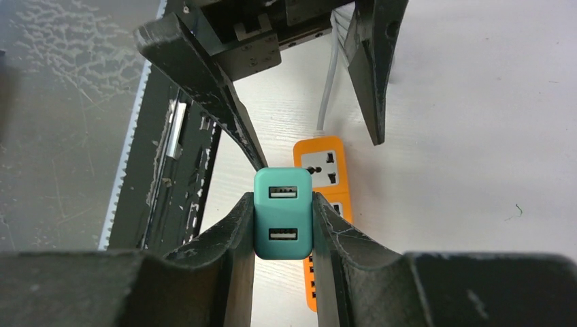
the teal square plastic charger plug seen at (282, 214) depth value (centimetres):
12.6
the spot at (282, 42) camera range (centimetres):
20.2
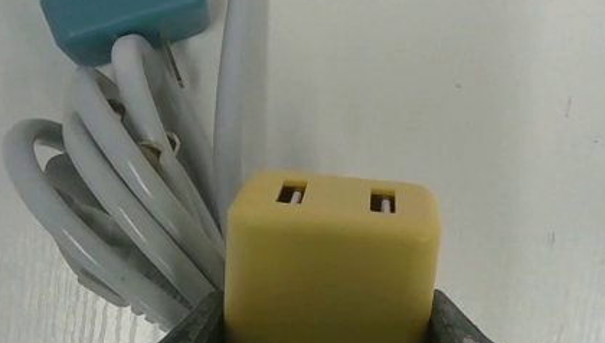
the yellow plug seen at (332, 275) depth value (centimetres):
11.5
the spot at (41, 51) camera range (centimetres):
19.0
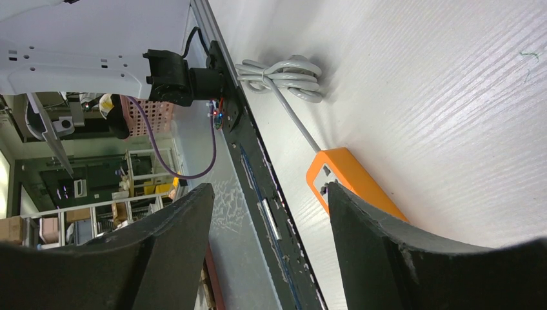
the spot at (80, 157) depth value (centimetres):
453.5
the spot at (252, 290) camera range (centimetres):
54.2
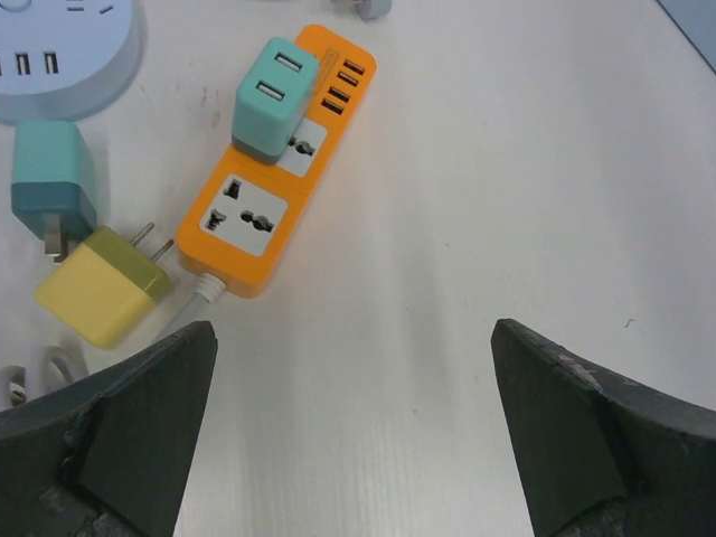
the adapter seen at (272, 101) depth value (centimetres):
21.0
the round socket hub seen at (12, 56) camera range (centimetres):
23.1
